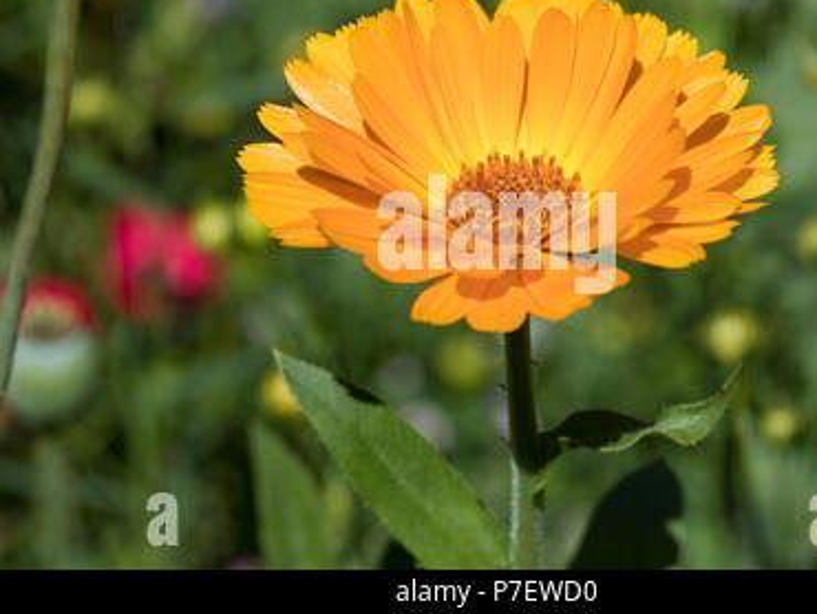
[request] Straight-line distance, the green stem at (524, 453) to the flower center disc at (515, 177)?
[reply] around 0.041 metres
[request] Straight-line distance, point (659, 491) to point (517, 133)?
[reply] around 0.048 metres
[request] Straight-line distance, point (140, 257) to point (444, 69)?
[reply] around 0.143 metres
